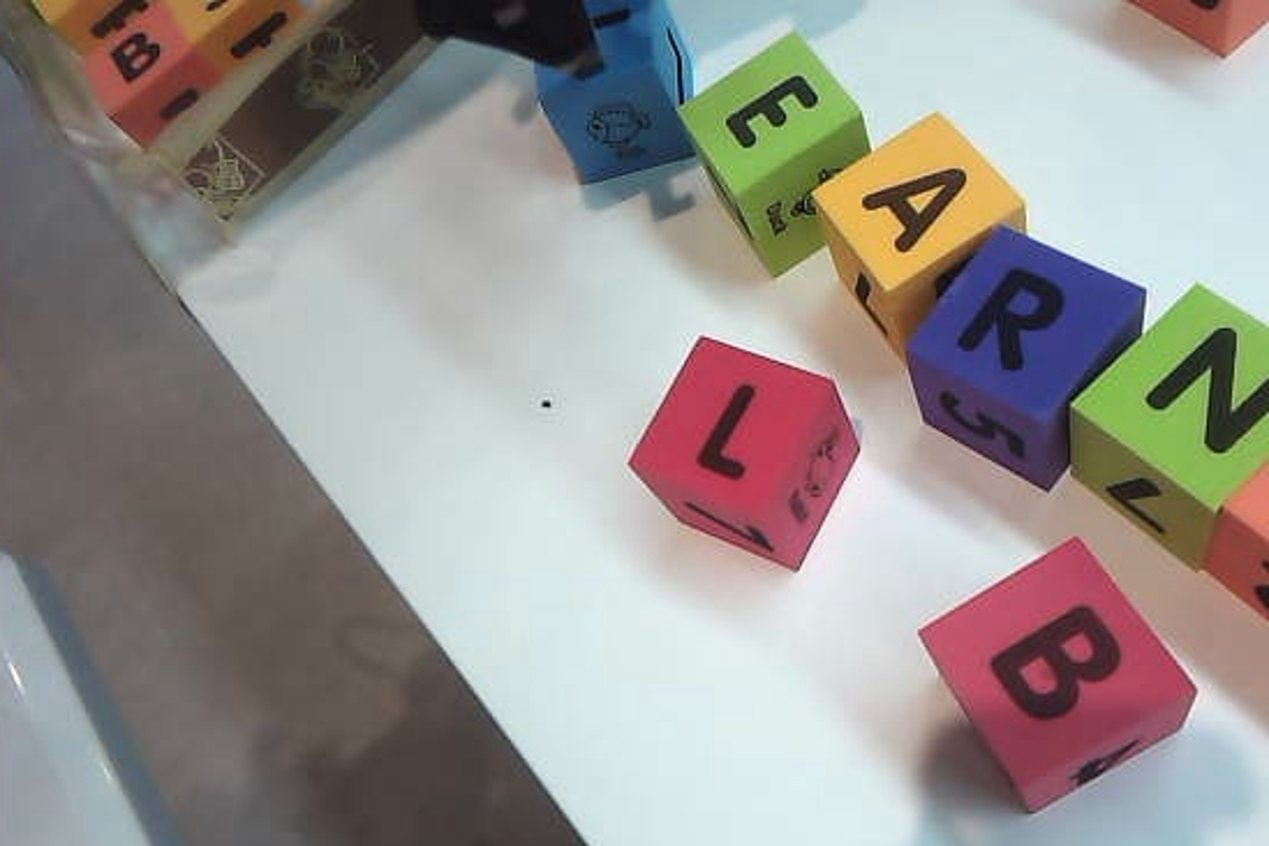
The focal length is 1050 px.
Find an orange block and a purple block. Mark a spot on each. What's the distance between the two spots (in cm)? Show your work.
Orange block: pixel (916, 206), depth ≈ 33.7 cm
Purple block: pixel (1029, 322), depth ≈ 31.1 cm
Gap across the image ≈ 5.1 cm
Depth gap = 33.7 − 31.1 = 2.6 cm
Straight-line distance = √(gap across the image² + depth gap²) = √(5.1² + 2.6²) = 5.7 cm
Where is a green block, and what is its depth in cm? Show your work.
Location: (1189, 414)
Edge pixels: (1118, 507), (1264, 326)
Span in pixels = √((1264 − 1118)² + (507 − 326)²) = 233 px
True span ≈ 6.5 cm
Distance = focal length × true span / span in pixels = 1050 × 6.5 / 233 = 29.3 cm
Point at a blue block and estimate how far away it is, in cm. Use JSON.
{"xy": [613, 116], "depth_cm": 41.7}
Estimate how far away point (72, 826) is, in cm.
44.1
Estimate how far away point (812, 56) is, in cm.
37.0
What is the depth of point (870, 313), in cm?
37.7
